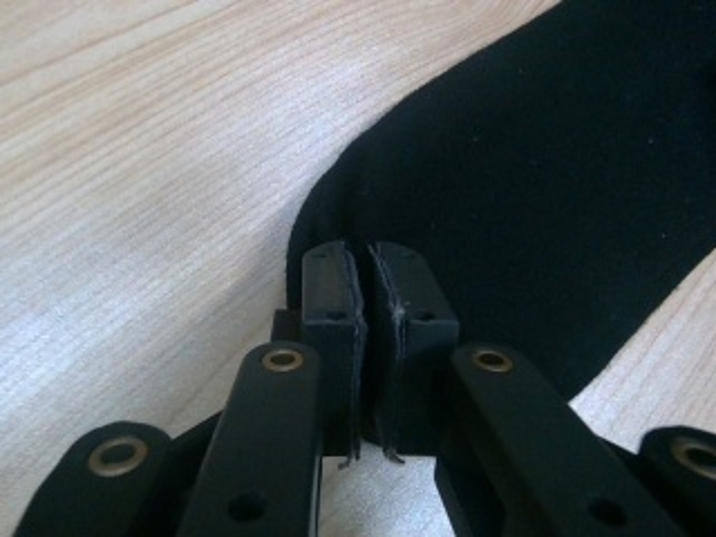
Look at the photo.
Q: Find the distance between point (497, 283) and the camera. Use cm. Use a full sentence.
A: The camera sees point (497, 283) at a depth of 11.3 cm.
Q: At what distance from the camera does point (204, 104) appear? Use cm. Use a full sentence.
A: In camera coordinates, point (204, 104) has a depth of 13.0 cm.
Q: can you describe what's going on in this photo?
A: a two-fingered gripper is reaching in from the bottom of the view, with its jaws close together at the end of a dark piece of fabric. the fabric lies flat and stretches off toward the upper right over a light wood-grain surface.
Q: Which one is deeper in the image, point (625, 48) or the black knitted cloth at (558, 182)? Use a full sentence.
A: Of the black knitted cloth at (558, 182) and point (625, 48), the camera is farther from point (625, 48).
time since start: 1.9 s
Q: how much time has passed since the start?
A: 1.9 seconds
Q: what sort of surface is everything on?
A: a light wood-grain surface
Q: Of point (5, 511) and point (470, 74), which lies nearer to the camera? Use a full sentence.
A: Between point (5, 511) and point (470, 74), the one that comes first in depth is point (5, 511).
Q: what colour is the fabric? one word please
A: black
